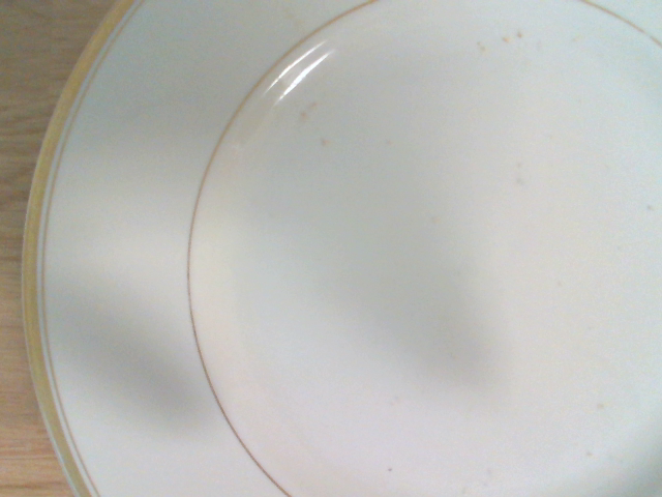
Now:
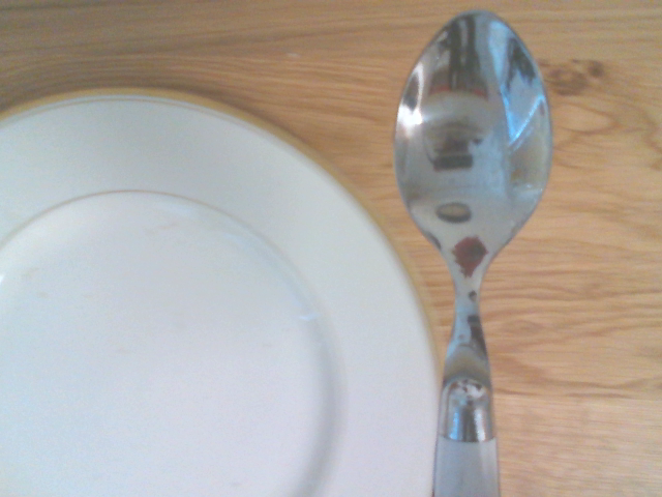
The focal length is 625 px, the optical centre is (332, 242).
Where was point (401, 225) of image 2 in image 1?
out of view
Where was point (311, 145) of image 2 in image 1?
out of view
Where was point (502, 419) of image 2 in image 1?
out of view
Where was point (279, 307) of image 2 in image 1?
out of view
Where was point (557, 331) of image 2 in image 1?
out of view
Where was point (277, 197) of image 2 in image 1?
out of view
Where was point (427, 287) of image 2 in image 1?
out of view
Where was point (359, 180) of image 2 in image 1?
out of view
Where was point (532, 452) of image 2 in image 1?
out of view
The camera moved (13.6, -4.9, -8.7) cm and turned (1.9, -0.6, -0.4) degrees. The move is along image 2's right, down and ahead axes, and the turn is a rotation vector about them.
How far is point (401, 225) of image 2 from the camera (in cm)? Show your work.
Match in image 1: out of view, so can't triangulate
Estimated depth ≈ 27.2 cm
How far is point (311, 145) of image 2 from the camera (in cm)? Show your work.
Match in image 1: out of view, so can't triangulate
Estimated depth ≈ 27.6 cm
